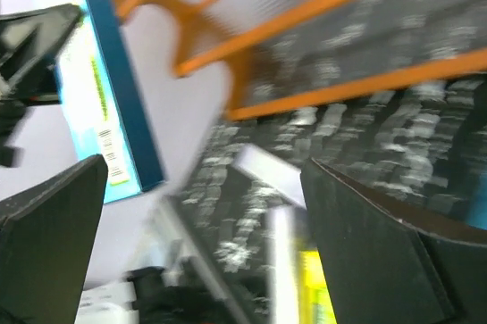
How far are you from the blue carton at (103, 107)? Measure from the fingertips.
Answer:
129mm
